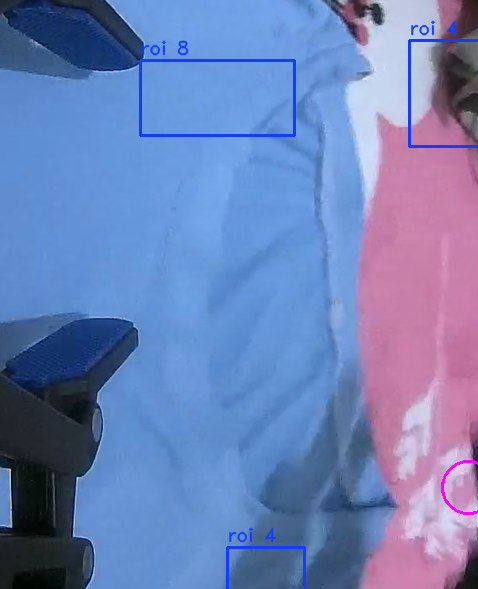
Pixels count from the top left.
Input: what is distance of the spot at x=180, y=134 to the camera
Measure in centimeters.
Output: 17.9 cm
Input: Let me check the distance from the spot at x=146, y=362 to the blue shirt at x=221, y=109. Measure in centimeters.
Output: 8.0 cm
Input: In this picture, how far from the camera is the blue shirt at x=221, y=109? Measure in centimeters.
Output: 18.7 cm
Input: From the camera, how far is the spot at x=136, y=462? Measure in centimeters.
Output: 18.3 cm
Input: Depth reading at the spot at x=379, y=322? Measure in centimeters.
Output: 26.8 cm
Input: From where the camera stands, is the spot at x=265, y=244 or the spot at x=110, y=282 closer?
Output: The spot at x=110, y=282
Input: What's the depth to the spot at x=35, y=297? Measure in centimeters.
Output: 15.5 cm
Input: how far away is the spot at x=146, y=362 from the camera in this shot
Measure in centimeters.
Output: 18.2 cm
